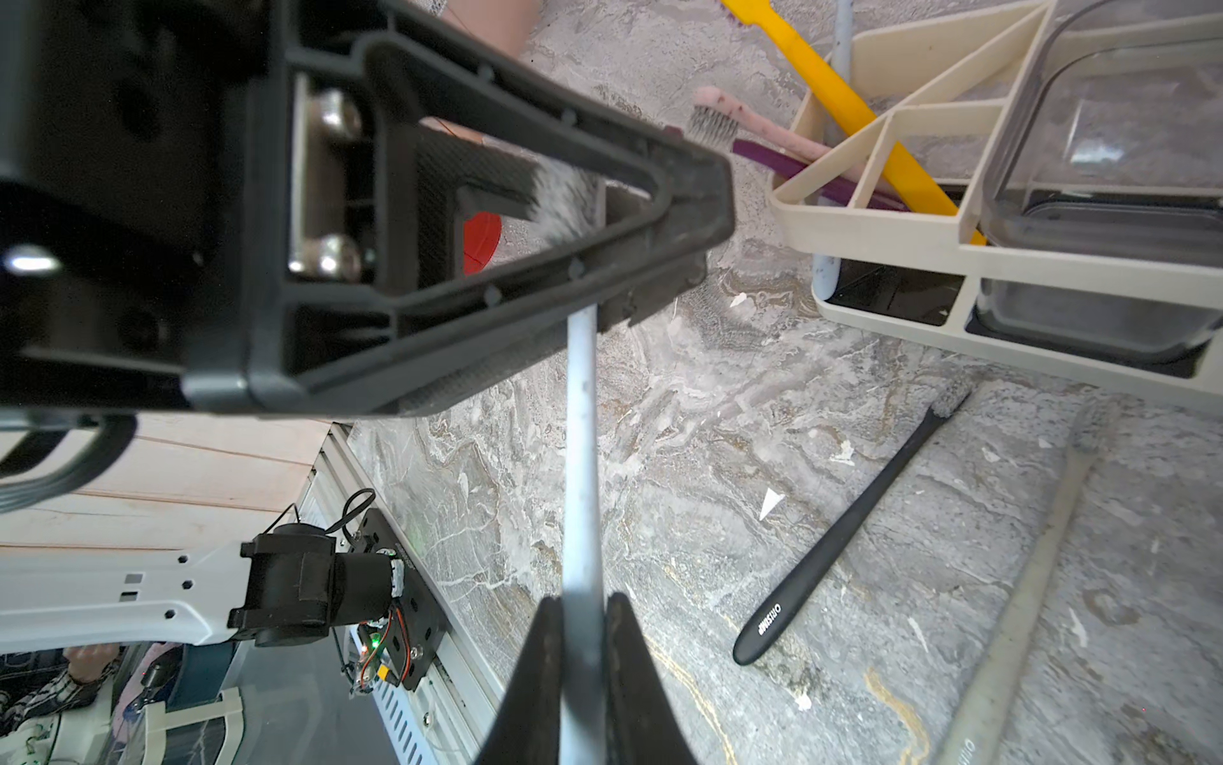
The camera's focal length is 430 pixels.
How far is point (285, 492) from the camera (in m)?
0.663
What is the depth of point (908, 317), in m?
0.234
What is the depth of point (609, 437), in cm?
35.2
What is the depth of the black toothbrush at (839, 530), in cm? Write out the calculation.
Physical span ≈ 18.8 cm
Opposite edges: (737, 662), (959, 379)
Span in pixels = √((959 − 737)² + (662 − 379)²) = 360 px
Depth = focal length × physical span ÷ span in pixels = 430 × 18.8 ÷ 360 = 22.5 cm
